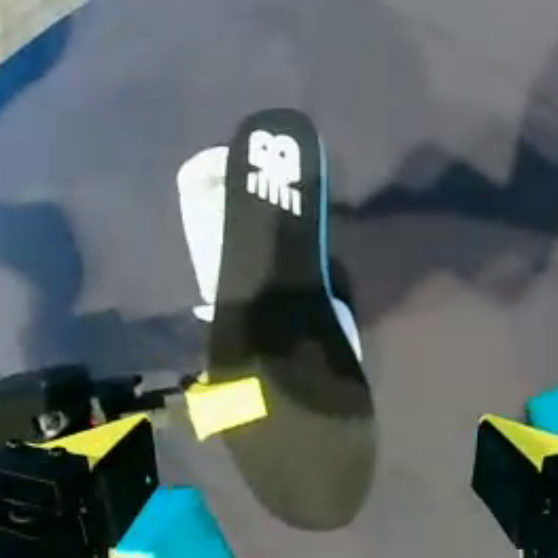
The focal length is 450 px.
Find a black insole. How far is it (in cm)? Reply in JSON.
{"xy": [308, 457], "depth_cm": 23.2}
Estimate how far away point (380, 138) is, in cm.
44.2
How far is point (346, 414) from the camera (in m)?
0.233
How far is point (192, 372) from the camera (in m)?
0.485
